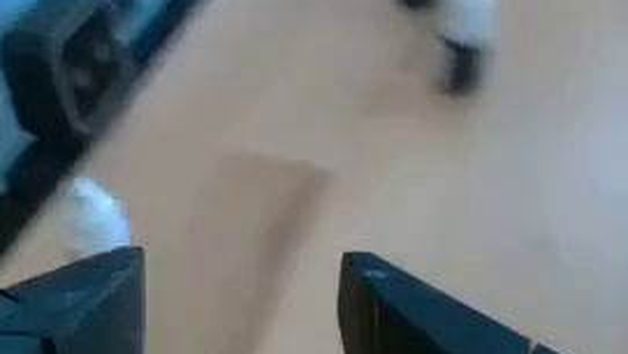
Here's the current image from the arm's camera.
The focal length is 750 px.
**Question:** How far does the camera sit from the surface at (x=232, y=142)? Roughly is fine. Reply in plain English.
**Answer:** The surface at (x=232, y=142) sits 30 centimetres from the camera.

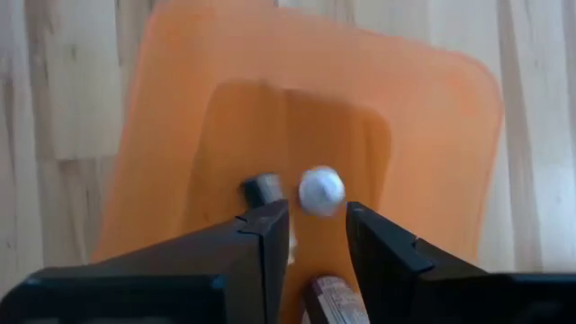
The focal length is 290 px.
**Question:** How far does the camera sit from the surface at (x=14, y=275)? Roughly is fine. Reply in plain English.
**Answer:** The surface at (x=14, y=275) sits 15 centimetres from the camera.

